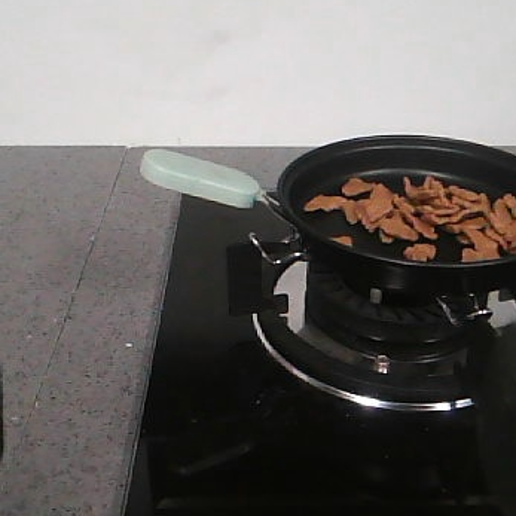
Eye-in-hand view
How far is the pale handle from me, looking through this camera?
1: 8 in
2: 15 in
2
